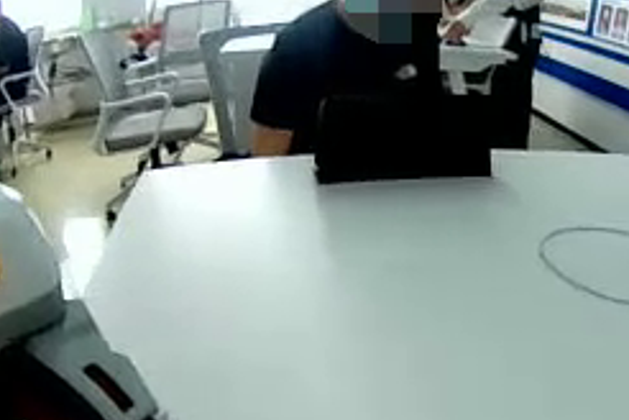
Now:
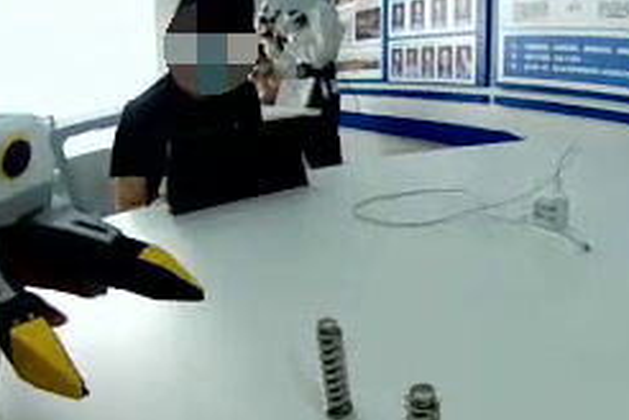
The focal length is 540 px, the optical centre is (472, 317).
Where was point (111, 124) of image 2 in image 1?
[274, 35]
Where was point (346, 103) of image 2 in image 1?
[546, 48]
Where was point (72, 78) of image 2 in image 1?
out of view
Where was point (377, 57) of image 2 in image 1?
[584, 9]
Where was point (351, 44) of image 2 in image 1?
out of view
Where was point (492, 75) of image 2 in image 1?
out of view
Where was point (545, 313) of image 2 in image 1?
out of view
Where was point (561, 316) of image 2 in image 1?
out of view
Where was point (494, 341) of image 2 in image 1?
out of view
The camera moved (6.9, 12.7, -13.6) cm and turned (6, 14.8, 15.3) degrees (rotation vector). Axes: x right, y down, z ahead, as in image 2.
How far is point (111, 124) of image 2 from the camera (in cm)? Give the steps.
In image 1: (274, 35)
Lens distortion: too large to triangulate
Depth ≈ 114.9 cm
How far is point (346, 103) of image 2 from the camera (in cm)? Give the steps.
In image 1: (546, 48)
Lens distortion: too large to triangulate
Depth ≈ 428.7 cm
